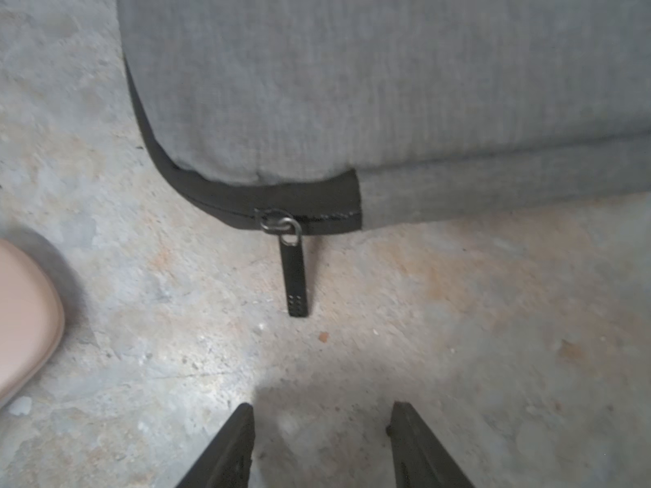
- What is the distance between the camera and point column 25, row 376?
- From the viewpoint of this photo, point column 25, row 376 is 92 millimeters away.
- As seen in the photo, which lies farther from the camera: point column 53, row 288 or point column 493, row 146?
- Of point column 53, row 288 and point column 493, row 146, the one sitting further away is point column 53, row 288.
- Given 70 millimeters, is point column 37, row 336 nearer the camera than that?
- nope
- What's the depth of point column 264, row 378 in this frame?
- From the viewpoint of this photo, point column 264, row 378 is 102 millimeters away.
